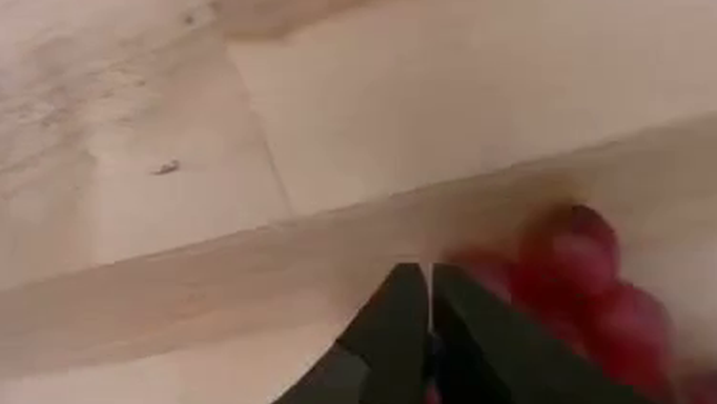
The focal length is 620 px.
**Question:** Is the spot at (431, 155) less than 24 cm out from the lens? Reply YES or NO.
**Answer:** YES

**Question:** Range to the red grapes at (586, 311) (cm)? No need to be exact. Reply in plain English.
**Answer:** About 11 cm.

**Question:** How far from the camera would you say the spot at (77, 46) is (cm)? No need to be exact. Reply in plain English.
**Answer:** Around 11 cm.

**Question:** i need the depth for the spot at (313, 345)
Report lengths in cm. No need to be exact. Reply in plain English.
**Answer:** 14 cm from the camera.

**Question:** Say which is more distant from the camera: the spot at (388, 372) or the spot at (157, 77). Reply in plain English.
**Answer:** It's the spot at (157, 77).

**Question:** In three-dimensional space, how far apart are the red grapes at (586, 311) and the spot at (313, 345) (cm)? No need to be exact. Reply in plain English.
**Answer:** Around 6 cm.

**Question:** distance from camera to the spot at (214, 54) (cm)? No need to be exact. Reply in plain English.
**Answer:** Depth: 11 cm.

